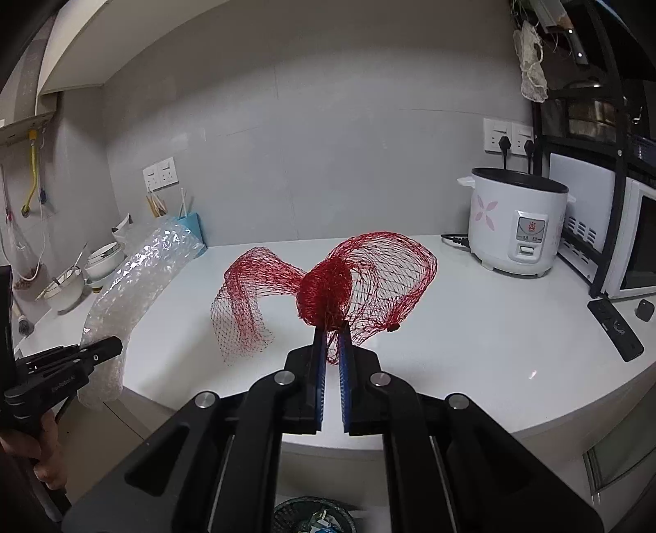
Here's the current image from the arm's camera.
is the point at (x=283, y=427) nearer to camera compared to the point at (x=131, y=260)
Yes
How far apart, point to point, are the point at (x=478, y=453) and the point at (x=324, y=125)?
Roughly 64.8 centimetres.
At what distance from the camera does the point at (x=469, y=360) appear?
Somewhere near 28.7 centimetres.
